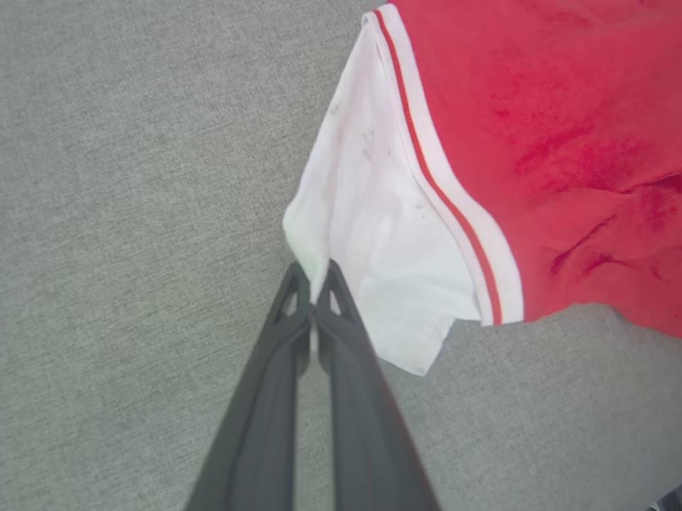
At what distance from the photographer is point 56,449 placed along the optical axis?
0.143 meters

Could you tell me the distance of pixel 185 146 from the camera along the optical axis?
163 millimetres

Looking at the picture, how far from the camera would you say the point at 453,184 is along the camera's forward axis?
0.172 meters

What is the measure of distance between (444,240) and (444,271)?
0.015 meters

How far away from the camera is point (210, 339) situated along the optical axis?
6.03 inches

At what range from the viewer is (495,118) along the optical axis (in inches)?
7.09

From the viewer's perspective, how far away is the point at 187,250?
0.513 feet

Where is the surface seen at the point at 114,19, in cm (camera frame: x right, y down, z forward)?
(-12.2, -12.8, 17.2)

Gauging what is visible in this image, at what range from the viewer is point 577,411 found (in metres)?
0.175

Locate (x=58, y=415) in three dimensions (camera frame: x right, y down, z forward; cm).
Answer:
(-12.4, 7.1, 14.4)

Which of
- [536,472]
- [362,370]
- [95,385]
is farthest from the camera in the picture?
[536,472]

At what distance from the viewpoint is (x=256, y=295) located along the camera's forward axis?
0.515ft

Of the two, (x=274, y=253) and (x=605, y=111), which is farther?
(x=605, y=111)

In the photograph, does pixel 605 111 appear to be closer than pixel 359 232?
No

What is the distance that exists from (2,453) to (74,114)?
0.161 meters

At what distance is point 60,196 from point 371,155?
15.0cm

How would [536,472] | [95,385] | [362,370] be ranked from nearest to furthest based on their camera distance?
[362,370] → [95,385] → [536,472]

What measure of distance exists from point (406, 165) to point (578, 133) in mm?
99

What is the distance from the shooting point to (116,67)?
16.7cm

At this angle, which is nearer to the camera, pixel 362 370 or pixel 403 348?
pixel 362 370

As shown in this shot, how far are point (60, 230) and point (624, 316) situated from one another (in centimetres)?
28.2

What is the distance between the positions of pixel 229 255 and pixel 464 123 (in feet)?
0.445

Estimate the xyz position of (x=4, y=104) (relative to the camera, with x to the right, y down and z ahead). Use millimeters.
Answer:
(-173, -78, 161)
